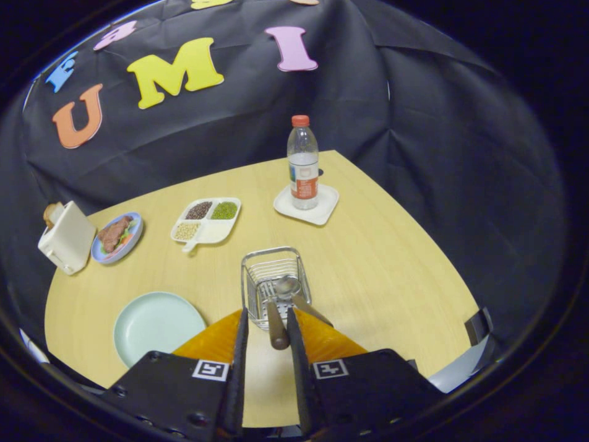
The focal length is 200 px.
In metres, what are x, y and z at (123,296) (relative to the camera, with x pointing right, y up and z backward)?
(-0.352, -0.183, -0.268)

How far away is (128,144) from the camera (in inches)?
20.62

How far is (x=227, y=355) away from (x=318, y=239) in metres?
0.324

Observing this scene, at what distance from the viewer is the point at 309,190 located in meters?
0.409

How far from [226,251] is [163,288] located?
15.5cm

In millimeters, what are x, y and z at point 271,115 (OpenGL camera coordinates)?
(-79, 480, -681)

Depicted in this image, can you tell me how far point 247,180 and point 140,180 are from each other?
0.511m

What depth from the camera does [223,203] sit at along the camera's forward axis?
0.474 meters

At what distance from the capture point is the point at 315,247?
1.215 ft

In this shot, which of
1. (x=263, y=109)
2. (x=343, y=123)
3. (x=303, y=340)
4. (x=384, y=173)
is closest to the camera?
(x=303, y=340)

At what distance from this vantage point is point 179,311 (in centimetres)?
25.6

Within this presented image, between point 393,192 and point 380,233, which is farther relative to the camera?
point 393,192

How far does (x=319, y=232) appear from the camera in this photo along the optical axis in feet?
1.318

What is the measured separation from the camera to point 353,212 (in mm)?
441

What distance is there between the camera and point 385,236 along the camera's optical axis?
37.5 centimetres

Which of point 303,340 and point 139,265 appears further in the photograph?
point 139,265

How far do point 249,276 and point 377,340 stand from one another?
22.0 cm

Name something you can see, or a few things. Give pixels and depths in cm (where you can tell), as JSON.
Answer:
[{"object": "white toaster", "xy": [67, 238]}, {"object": "wire cutlery holder", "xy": [274, 283]}, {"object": "water bottle", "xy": [302, 163]}, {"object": "pale green plate", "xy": [157, 324], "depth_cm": 23.2}, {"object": "brown utensil handle", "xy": [276, 329]}, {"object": "wooden table", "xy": [396, 270], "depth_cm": 31.2}]
